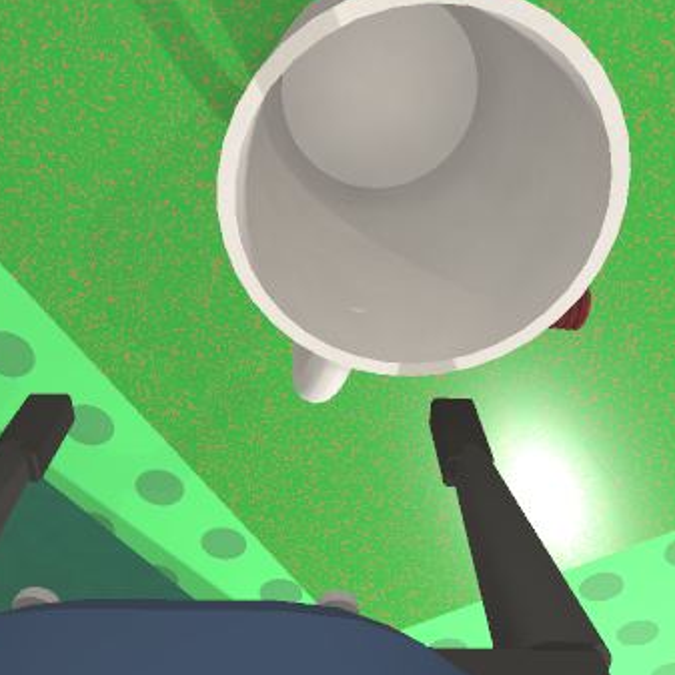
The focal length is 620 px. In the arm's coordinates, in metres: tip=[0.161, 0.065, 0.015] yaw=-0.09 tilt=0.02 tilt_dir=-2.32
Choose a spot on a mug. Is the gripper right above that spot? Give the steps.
Mug: pixel (419, 179)
Where the gripper would land: (284, 231)
Offset right in the image ≈ 0.047 m
Offset up in the image ≈ 0.022 m
Image right, in the arm's axes = (cos(yaw), sin(yaw)) = (cos(-0.09), sin(-0.09)) = (0.996, -0.090)
Image up, in the arm's axes = (-sin(yaw), cos(yaw)) = (0.090, 0.996)
Move = offset right × image right + offset up × image up = 0.047 × (0.996, -0.090) + 0.022 × (0.090, 0.996) = (0.049, 0.018) m
New position = tip + move = (0.161, 0.065) + (0.049, 0.018) = (0.210, 0.083) m
Length of the move = √(0.049² + 0.018²) = 0.052 m
Lined up (within 0.02 m)? 0.052 ≥ 0.02, so no
